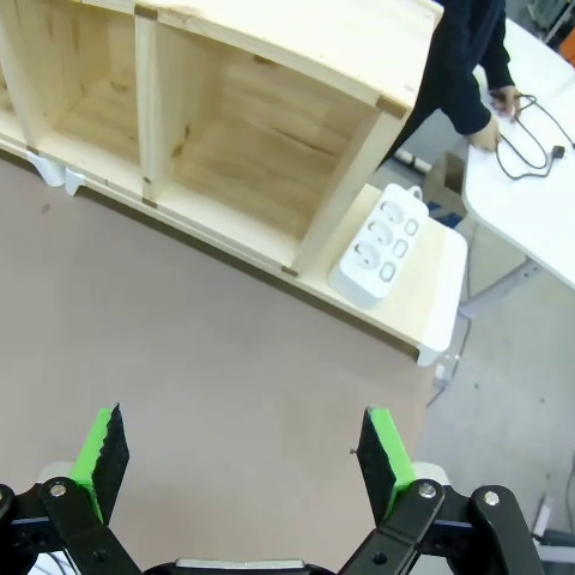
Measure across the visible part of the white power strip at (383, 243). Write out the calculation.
Actual size: about 7.0 cm
Opposite edges: (360, 228), (406, 259)
Size in pixels = sqrt((406 - 360)^2 + (259 - 228)^2) = 55 px
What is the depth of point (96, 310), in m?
0.526
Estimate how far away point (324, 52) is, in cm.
26.2
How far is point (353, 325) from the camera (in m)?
0.564
